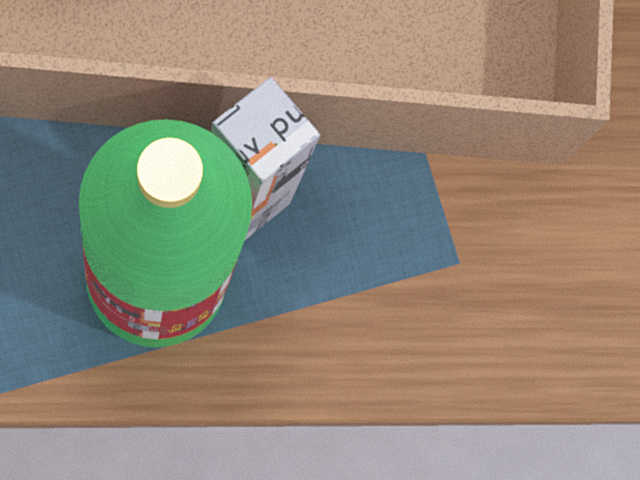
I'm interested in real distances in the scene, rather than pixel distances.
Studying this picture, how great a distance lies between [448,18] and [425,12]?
0.051ft

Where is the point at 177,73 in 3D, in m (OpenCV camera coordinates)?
(-0.082, -0.096, 1.089)

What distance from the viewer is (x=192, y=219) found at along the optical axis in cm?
91.5

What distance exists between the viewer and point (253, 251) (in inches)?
47.11

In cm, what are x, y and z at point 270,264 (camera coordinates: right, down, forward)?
(-3.1, 1.6, 119.6)

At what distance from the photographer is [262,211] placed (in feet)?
3.713

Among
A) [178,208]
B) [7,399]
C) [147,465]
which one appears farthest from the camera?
[147,465]

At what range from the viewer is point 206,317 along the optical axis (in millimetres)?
1128

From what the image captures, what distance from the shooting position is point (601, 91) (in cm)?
111.5

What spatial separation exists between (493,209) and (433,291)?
67 millimetres

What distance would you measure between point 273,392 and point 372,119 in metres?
0.184

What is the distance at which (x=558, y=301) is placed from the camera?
1212mm

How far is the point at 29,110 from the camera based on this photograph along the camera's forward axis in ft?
3.860

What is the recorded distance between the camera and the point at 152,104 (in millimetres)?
1143

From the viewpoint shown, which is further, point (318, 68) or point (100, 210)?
point (318, 68)

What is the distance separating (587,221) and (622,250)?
1.16 inches

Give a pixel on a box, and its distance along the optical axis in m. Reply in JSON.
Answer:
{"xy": [268, 147], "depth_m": 1.017}

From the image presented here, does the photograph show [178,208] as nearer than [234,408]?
Yes
